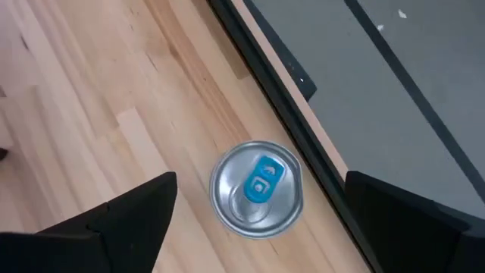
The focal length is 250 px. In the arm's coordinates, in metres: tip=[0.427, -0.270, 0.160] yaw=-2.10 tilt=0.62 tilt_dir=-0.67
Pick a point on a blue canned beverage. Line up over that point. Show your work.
Blue canned beverage: pixel (256, 192)
Where the gripper would land: (255, 183)
Gap right in the picture ≈ 0.001 m
Gap up in the picture ≈ -0.005 m
Picture right, in the arm's axes = (cos(yaw), sin(yaw)) = (cos(-2.10), sin(-2.10)) = (-0.505, -0.863)
Picture up, in the arm's axes = (-sin(yaw), cos(yaw)) = (0.863, -0.505)
Move = gap right * picture right + gap up * picture up = 0.001 * (-0.505, -0.863) + (-0.005) * (0.863, -0.505) = (-0.005, 0.002) m
New position = tip + move = (0.427, -0.270) + (-0.005, 0.002) = (0.422, -0.268) m
Length of the move = sqrt((-0.005)^2 + 0.002^2) = 0.005 m
Lined up already (within 0.02 m)? 0.005 < 0.02, so yes
